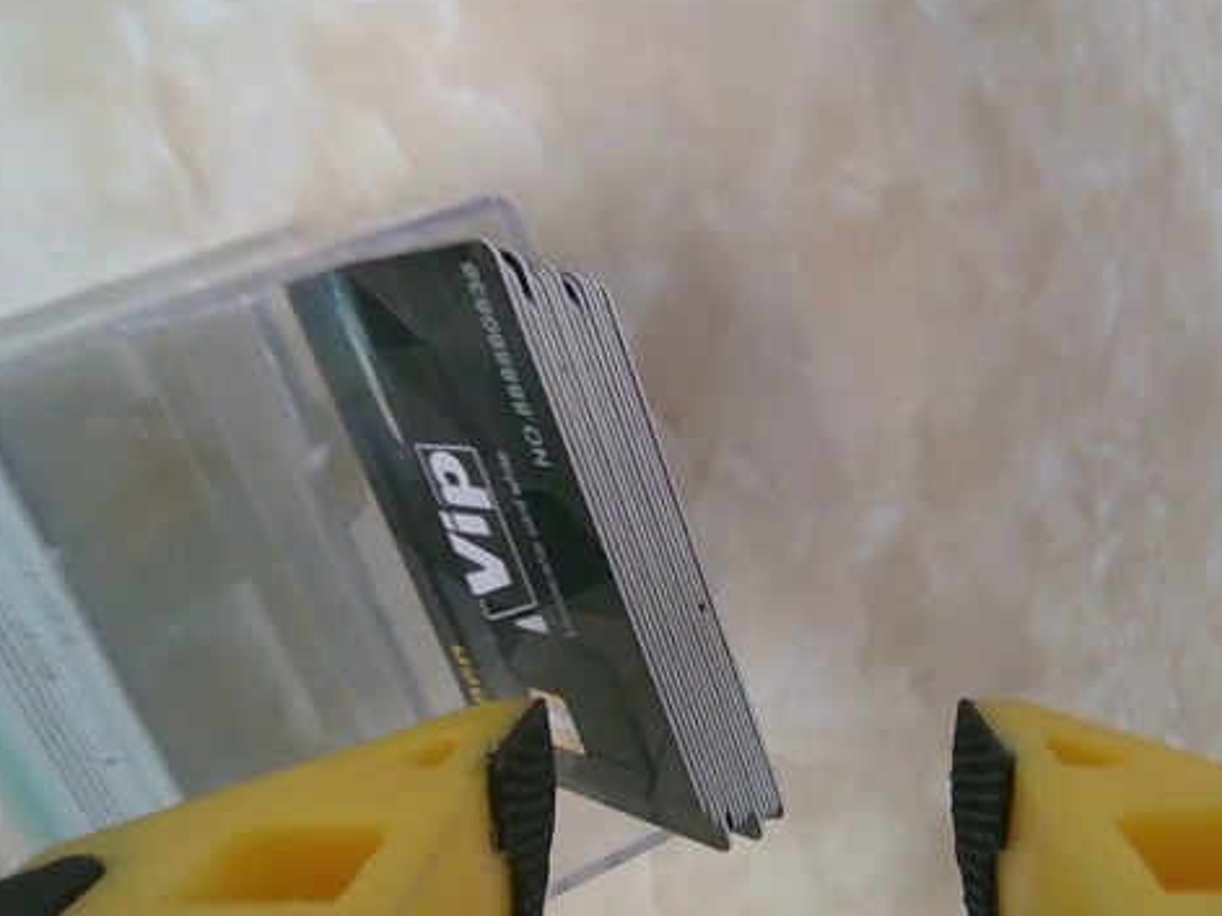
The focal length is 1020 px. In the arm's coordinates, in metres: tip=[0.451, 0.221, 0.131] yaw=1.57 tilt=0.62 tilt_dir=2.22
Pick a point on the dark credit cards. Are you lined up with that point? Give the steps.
Dark credit cards: at (556, 512)
Spot straight below the gripper: (581, 609)
Offset right in the image: about -0.003 m
Offset up in the image: about 0.013 m
Image right, in the arm's axes = (cos(yaw), sin(yaw)) = (cos(1.57), sin(1.57)) = (0.001, 1.000)
Image up, in the arm's axes = (-sin(yaw), cos(yaw)) = (-1.000, 0.001)
Move = offset right * image right + offset up * image up = -0.003 * (0.001, 1.000) + 0.013 * (-1.000, 0.001) = (-0.013, -0.003) m
Goal = tip + move = (0.451, 0.221) + (-0.013, -0.003) = (0.438, 0.218) m
Distance to move = sqrt((-0.013)^2 + (-0.003)^2) = 0.013 m
Lined up (within 0.02 m)? 0.013 < 0.02, so yes
